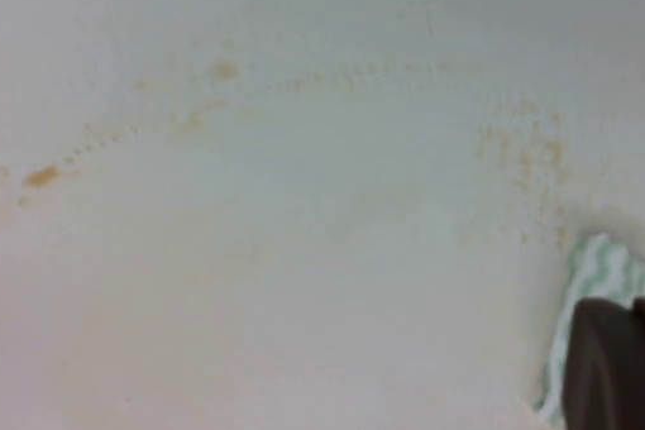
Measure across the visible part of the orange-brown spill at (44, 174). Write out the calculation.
True size ≈ 2.4 cm
Endpoints: (24, 185), (57, 169)
Apparent size = √((57 − 24)² + (185 − 169)²) = 37 px
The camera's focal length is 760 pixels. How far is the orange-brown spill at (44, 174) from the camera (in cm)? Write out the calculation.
Distance from the camera = focal length × true size / apparent size = 760 × 2.4 / 37 = 49.3 cm
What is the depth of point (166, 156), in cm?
51.4
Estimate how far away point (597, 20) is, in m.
0.510
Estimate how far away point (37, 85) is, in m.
0.555
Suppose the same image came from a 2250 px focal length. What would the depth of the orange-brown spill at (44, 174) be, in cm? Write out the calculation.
Distance from the camera = focal length × true size / apparent size = 2250 × 2.4 / 37 = 145.9 cm
